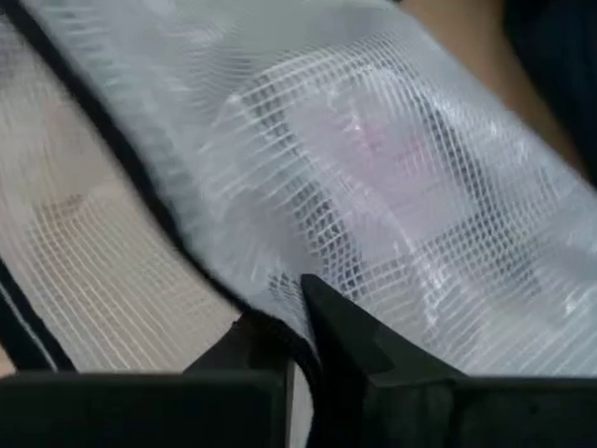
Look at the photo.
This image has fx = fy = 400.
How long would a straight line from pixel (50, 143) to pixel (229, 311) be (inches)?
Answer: about 5.2 inches
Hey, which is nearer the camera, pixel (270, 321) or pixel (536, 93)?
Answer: pixel (270, 321)
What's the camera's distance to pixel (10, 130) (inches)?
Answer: about 7.9 inches
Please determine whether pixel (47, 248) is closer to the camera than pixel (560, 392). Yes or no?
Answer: no
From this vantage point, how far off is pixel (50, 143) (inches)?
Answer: about 8.0 inches
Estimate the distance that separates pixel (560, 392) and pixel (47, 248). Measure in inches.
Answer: about 8.5 inches
